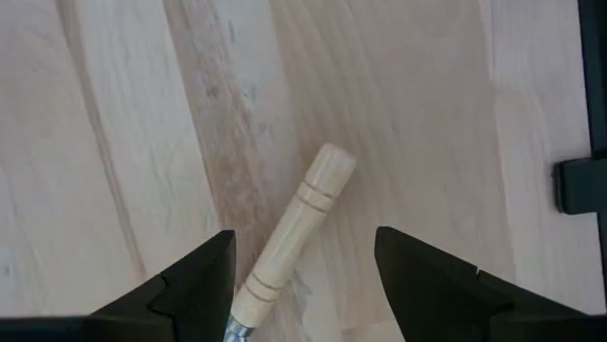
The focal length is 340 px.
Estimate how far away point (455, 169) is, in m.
0.162
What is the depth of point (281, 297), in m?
0.169
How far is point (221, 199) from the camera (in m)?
0.163
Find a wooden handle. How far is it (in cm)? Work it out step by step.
Location: (333, 165)
Edges: (240, 323), (342, 150)
Size in pixels = √((342 − 240)² + (323 − 150)²) = 201 px
Actual size ≈ 8.9 cm
Distance = focal length × actual size ÷ size in pixels = 340 × 8.9 ÷ 201 = 15.1 cm
